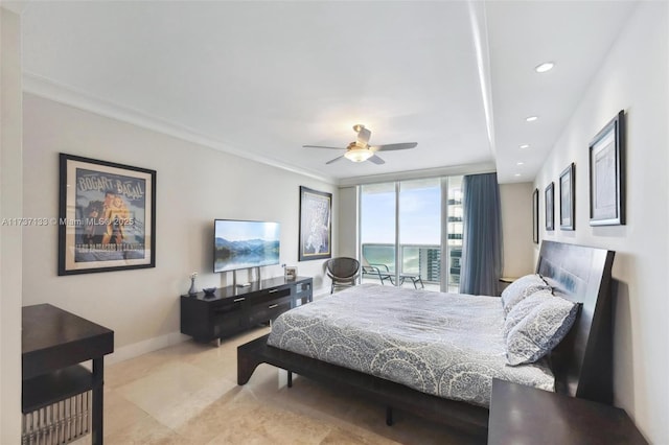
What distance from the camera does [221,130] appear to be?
11.9 feet

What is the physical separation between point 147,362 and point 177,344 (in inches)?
20.3

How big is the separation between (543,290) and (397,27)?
2.15 metres

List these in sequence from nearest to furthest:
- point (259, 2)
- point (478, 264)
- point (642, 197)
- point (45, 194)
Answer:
point (642, 197), point (259, 2), point (45, 194), point (478, 264)

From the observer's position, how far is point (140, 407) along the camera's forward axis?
2258mm

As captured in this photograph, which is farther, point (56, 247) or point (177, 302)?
point (177, 302)

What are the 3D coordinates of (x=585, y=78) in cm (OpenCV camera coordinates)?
(149, -85, 174)

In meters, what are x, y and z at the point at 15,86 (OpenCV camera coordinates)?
(-1.06, -0.45, 0.98)

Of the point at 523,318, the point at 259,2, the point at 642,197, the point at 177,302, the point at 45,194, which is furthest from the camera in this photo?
the point at 177,302

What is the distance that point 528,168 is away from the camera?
13.4 ft

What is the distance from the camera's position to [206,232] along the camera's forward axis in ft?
12.8

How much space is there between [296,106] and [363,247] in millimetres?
4267

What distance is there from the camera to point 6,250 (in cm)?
96

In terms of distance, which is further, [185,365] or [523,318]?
[185,365]

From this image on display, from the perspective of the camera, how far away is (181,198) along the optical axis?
3602 mm

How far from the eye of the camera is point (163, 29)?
1843 millimetres

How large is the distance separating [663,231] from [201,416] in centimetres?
279

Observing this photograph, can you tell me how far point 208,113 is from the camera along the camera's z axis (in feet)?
10.2

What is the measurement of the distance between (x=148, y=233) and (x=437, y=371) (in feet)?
10.4

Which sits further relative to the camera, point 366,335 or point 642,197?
point 366,335

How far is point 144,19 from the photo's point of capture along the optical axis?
175 cm

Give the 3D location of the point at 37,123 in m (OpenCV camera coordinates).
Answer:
(-2.53, -0.84, 2.50)

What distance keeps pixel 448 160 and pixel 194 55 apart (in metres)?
4.11
